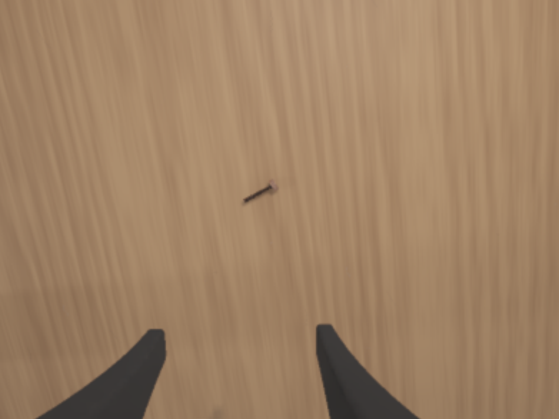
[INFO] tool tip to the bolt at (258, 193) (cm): 16.8
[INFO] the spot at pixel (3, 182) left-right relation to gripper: left
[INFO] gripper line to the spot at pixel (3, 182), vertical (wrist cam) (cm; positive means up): 3.8
